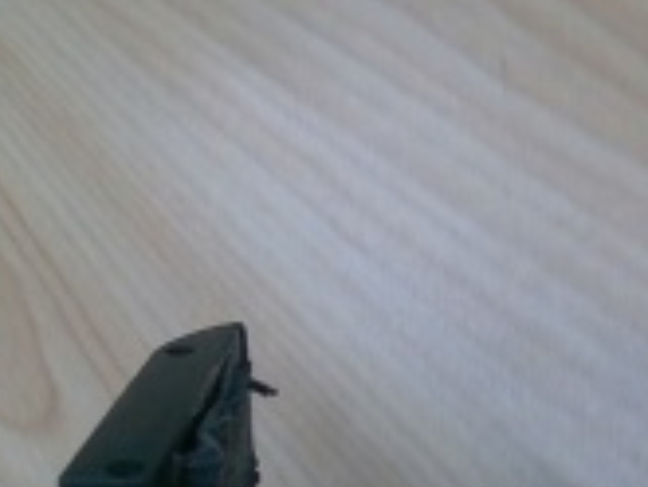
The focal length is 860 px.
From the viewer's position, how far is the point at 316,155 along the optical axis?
0.156 metres

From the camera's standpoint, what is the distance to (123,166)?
0.520 feet

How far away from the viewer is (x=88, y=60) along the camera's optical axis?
174 mm

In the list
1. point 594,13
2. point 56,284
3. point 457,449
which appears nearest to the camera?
point 457,449

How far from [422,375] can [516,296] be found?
0.021m

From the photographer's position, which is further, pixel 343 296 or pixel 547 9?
pixel 547 9

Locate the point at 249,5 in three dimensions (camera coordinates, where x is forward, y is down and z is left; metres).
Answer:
(0.179, -0.047, 0.014)

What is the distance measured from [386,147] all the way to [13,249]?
0.067m

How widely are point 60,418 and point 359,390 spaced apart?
4.6 centimetres

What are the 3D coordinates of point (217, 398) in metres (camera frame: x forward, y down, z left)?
(0.084, 0.015, 0.010)

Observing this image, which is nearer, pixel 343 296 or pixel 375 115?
pixel 343 296

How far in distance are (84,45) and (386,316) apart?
0.086 m

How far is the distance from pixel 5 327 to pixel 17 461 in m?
0.024

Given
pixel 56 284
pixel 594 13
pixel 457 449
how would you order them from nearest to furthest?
pixel 457 449 → pixel 56 284 → pixel 594 13

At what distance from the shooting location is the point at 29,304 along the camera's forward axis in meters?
0.144

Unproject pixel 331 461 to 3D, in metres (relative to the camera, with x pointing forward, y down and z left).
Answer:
(0.124, 0.032, -0.001)

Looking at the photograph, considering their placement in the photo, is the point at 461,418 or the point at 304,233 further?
the point at 304,233

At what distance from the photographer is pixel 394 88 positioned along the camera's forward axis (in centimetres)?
16.3

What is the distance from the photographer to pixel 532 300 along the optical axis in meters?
0.136

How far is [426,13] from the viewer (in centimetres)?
17.4

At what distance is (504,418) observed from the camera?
0.125 metres

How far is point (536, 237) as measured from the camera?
14.2 cm
